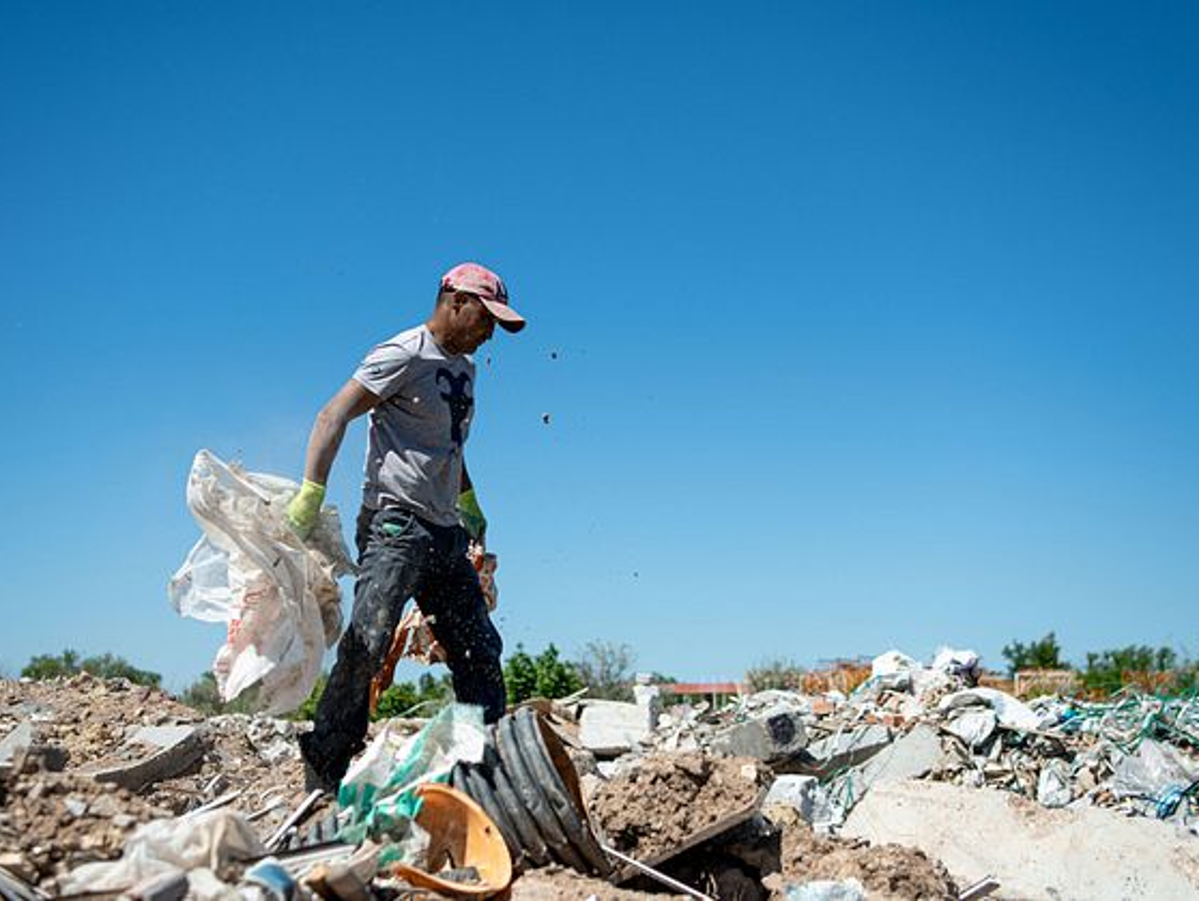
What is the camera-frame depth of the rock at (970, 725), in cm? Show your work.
Edge pixels: (943, 726), (996, 726)
Physical size parallel to the image plane ≈ 36.2 cm
Size in pixels = 996 − 943 = 53 px
Focal length ≈ 1330 px
Depth = focal length × physical size / size in pixels = 1330 × 36.2 / 53 = 908.4 cm
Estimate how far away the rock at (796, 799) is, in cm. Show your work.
Edge pixels: (770, 785), (820, 803)
Physical size parallel to the image plane ≈ 28.8 cm
Size in pixels = √((820 − 770)² + (803 − 785)²) = 53 px
Depth = focal length × physical size / size in pixels = 1330 × 28.8 / 53 = 722.7 cm
